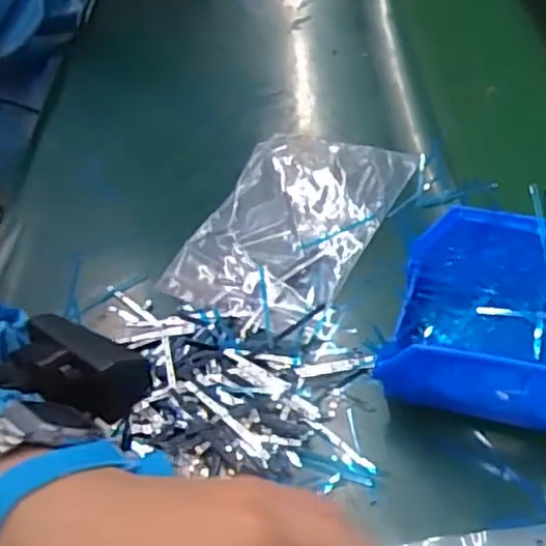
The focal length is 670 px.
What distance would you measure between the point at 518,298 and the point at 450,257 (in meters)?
0.048

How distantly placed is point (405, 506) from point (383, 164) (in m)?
0.270

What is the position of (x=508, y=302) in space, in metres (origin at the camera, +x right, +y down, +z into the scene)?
(0.142, 0.018, 0.391)

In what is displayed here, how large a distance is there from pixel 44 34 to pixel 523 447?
773mm

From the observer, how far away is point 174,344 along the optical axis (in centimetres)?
44.0

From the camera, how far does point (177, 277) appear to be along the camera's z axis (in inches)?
18.97

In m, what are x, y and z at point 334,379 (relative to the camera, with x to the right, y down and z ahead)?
(0.038, 0.065, 0.403)

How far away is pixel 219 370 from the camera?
41.7cm

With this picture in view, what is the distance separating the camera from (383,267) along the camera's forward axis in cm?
47.8

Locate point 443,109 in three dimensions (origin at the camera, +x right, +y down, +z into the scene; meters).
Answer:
(0.218, -0.209, 0.834)

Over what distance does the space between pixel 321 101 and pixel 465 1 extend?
0.881ft

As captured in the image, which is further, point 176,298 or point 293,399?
point 176,298

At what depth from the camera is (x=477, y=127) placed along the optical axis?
84.5cm

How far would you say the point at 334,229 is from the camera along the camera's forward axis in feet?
1.569

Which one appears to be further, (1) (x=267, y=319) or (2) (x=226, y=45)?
(2) (x=226, y=45)

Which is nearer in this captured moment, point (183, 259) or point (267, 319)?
point (267, 319)

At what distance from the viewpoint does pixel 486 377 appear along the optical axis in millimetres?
330

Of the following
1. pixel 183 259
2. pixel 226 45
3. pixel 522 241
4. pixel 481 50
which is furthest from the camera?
pixel 481 50

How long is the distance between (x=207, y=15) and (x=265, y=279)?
17.51 inches

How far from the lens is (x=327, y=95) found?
62.2 cm

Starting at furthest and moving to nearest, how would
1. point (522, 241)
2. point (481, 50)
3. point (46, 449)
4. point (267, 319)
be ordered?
1. point (481, 50)
2. point (267, 319)
3. point (522, 241)
4. point (46, 449)

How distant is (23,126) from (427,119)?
0.508 metres

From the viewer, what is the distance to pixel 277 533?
0.221 meters
